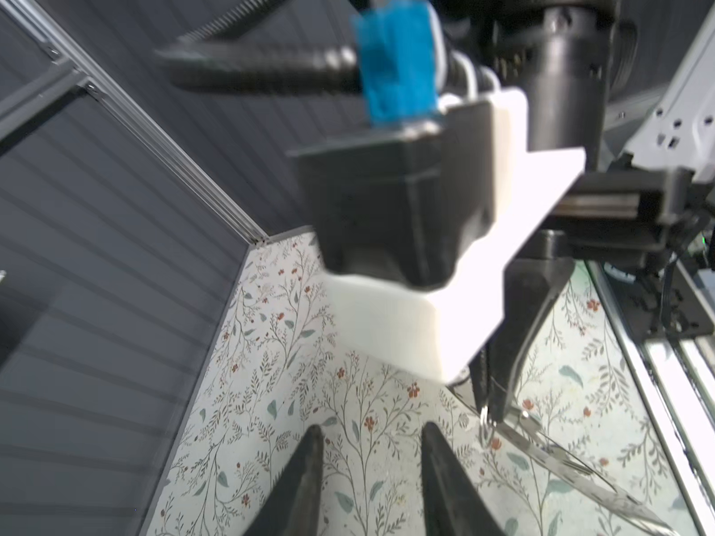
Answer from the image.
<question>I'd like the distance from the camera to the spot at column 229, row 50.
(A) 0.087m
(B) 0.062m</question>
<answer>(B) 0.062m</answer>
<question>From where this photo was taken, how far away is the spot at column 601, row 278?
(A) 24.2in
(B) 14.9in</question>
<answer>(B) 14.9in</answer>
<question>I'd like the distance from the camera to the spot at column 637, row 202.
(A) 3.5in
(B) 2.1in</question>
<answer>(A) 3.5in</answer>
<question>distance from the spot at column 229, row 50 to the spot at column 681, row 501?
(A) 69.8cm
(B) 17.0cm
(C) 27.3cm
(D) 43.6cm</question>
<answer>(D) 43.6cm</answer>
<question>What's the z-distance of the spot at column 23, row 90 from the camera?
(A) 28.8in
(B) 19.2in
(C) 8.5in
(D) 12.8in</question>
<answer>(B) 19.2in</answer>
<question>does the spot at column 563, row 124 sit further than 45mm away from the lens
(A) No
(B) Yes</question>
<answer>(B) Yes</answer>
